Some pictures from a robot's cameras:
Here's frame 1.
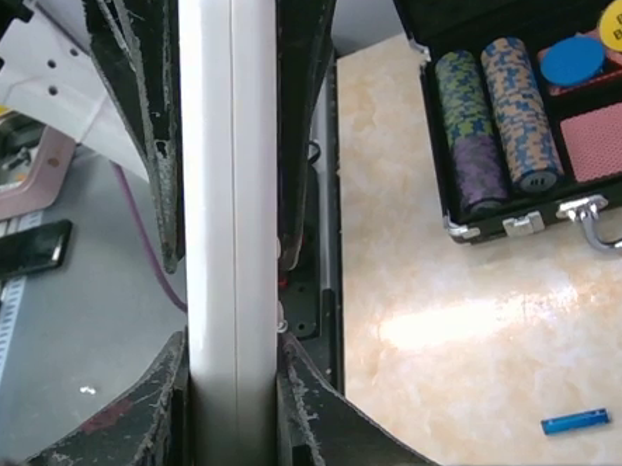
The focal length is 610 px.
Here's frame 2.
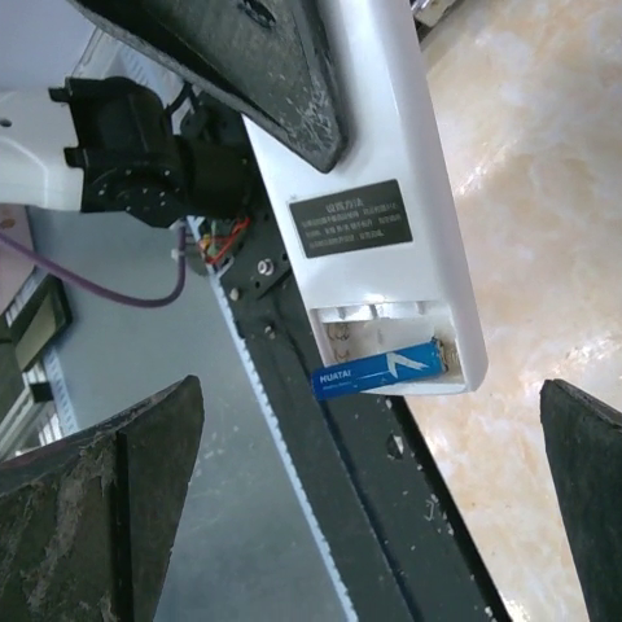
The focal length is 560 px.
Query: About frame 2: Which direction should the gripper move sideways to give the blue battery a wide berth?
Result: left
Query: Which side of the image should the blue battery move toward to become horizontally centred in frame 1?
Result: left
